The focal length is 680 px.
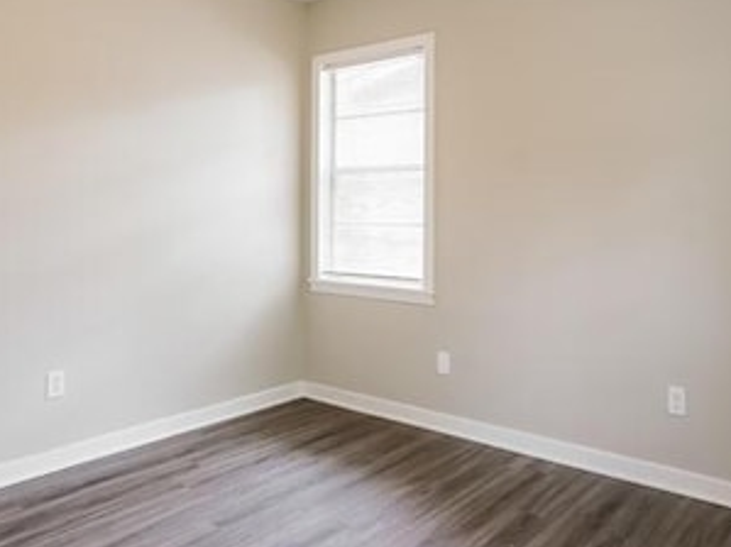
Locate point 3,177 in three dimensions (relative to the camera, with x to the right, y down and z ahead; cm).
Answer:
(-165, -45, 308)

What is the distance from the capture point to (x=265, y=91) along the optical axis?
13.8 ft

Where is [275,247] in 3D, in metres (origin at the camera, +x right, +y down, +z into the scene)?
(-0.58, -0.19, 4.39)

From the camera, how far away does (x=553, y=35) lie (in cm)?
332

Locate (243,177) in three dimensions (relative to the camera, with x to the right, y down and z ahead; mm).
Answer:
(-750, -610, 4133)

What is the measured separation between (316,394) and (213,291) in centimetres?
106

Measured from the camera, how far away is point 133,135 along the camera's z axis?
3.54 m

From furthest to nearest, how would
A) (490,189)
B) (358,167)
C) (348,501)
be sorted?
(358,167) > (490,189) > (348,501)

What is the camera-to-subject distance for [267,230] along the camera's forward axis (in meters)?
4.32

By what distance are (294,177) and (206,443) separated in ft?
5.69

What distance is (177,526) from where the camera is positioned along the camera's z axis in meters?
2.86

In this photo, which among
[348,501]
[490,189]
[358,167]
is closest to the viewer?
[348,501]

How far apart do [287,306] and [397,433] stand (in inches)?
44.1

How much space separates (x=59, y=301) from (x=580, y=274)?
8.32 feet

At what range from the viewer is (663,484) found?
3168mm

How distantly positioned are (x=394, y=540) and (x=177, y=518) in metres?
0.90

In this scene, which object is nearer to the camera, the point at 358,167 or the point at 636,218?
the point at 636,218

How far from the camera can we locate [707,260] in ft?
9.68

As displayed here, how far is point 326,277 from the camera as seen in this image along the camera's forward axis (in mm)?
4494

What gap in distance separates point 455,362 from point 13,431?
7.28ft

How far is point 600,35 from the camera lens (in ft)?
10.4

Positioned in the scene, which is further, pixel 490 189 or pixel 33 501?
pixel 490 189
